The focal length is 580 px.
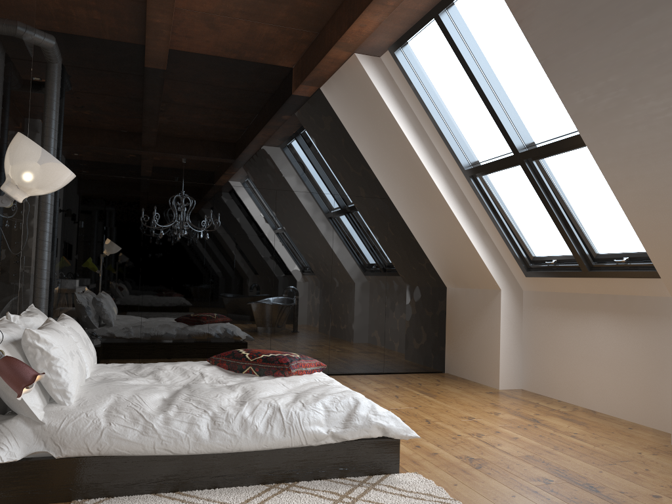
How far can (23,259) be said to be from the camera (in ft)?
18.0

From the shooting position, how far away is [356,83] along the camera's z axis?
576 cm

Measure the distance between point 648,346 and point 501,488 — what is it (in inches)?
87.0

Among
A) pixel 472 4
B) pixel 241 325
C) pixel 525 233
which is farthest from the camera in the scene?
pixel 241 325

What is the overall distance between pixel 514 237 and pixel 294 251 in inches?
90.3

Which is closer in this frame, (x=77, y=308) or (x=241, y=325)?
(x=77, y=308)

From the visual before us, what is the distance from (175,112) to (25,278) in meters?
2.17

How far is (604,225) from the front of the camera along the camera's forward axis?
4566 mm

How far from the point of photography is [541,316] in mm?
5690

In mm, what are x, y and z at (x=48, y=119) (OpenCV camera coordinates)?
(-2648, -1226, 5367)

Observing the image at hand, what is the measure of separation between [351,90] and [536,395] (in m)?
3.52

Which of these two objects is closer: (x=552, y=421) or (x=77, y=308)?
(x=552, y=421)

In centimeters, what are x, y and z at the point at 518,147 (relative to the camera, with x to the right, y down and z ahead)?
(148, -85, 471)

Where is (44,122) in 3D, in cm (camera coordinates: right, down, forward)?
(-269, -120, 537)

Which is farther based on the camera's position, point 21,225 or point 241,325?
point 241,325

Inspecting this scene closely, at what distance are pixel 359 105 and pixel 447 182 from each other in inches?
47.4

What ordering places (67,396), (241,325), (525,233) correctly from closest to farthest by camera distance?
(67,396) < (525,233) < (241,325)

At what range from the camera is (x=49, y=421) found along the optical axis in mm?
2657

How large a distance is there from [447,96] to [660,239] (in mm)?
2211

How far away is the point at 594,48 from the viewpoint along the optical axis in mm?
3324

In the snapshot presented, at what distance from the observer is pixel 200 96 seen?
19.9 ft

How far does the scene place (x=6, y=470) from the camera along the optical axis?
8.41 ft

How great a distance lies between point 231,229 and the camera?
612 cm
